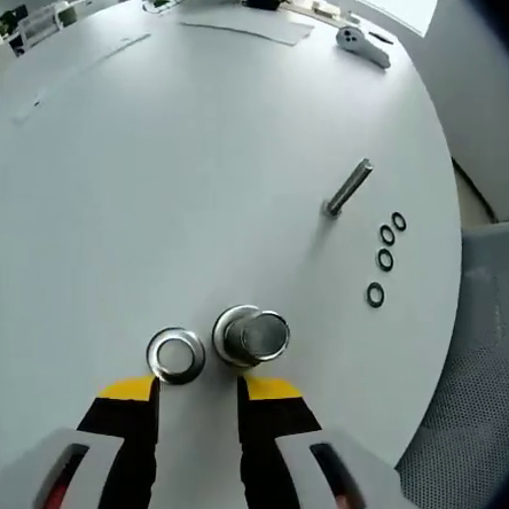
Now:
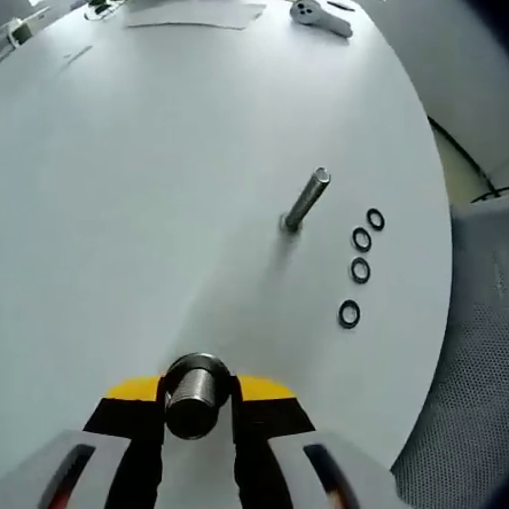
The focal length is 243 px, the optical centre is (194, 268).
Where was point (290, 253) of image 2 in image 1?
[328, 235]
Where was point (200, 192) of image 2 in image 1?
[255, 169]
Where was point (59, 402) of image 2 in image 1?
[80, 351]
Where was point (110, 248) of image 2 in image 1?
[168, 202]
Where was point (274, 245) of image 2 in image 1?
[315, 226]
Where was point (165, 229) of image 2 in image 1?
[223, 194]
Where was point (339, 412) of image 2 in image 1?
[362, 389]
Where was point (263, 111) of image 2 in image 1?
[310, 117]
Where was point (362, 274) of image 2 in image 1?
[387, 263]
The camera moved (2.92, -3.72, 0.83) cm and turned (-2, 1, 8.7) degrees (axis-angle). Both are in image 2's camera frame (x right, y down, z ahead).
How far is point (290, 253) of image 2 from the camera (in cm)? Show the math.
Match in image 1: (328, 235)
Lens distortion: too large to triangulate
Depth ≈ 15.5 cm
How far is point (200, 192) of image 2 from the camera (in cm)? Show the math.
Match in image 1: (255, 169)
Lens distortion: too large to triangulate
Depth ≈ 17.0 cm
